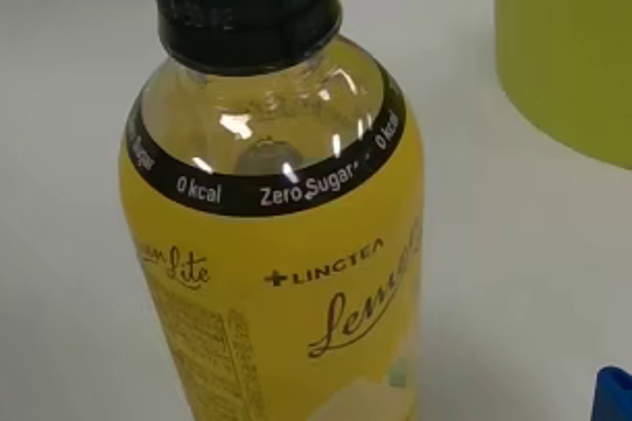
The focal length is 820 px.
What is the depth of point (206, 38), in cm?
13.2
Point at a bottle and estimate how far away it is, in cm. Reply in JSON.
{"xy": [274, 202], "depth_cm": 14.2}
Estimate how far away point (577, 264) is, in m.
0.332
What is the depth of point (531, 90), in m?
0.383
